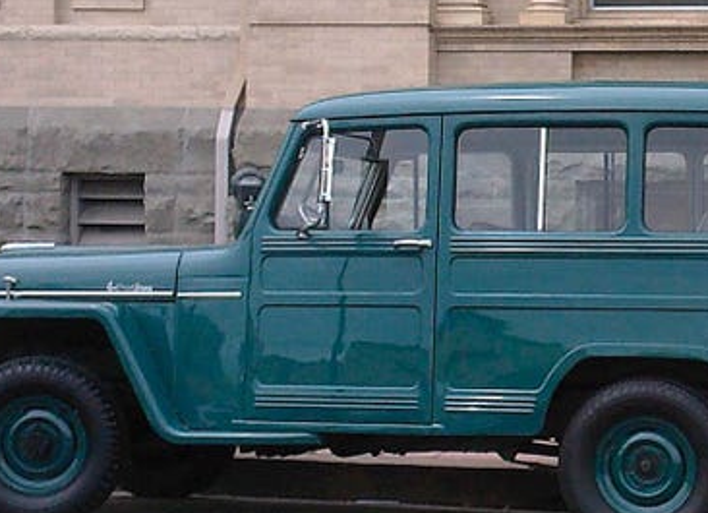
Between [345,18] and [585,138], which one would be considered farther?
[345,18]

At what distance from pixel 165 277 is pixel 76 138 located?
7998 mm

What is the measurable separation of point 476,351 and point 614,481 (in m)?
0.89

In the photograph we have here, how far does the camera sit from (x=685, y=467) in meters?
9.56

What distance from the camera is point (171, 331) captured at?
10.2 metres

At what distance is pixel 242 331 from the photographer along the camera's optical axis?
1008cm

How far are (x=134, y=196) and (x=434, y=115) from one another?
8.53m

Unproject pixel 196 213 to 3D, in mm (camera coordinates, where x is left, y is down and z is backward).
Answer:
(1339, -362, -17724)

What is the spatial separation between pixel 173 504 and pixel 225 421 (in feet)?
5.03

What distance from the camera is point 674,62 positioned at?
1688 centimetres

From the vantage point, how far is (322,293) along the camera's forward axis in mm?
9983

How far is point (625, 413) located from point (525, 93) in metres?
1.62

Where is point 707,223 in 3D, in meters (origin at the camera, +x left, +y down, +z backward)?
(-1.65, -0.15, -9.68)

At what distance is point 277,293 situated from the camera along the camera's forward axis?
1004cm

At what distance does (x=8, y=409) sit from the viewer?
1041 centimetres

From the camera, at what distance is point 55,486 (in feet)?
34.0

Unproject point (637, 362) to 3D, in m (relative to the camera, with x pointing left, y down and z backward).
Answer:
(-1.33, 0.50, -9.71)

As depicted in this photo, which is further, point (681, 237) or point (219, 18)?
point (219, 18)

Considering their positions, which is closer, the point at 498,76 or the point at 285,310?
the point at 285,310

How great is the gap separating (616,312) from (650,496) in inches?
34.6

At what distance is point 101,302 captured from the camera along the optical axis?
10.3 m
